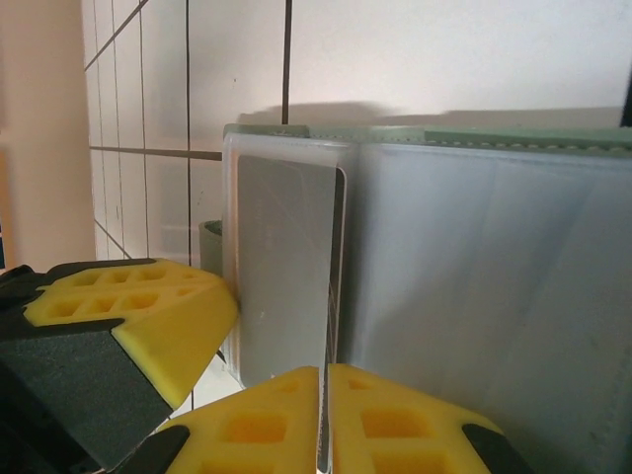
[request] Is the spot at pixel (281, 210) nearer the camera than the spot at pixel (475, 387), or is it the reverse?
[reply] spot at pixel (475, 387)
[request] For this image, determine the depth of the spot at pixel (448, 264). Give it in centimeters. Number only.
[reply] 7.5
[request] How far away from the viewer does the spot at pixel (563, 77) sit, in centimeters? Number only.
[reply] 6.5
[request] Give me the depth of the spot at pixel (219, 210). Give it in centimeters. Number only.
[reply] 18.7
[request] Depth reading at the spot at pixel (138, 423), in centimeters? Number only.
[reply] 12.4
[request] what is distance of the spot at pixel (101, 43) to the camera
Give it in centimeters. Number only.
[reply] 40.5
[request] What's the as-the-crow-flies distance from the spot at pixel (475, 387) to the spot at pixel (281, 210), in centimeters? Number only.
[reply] 6.4
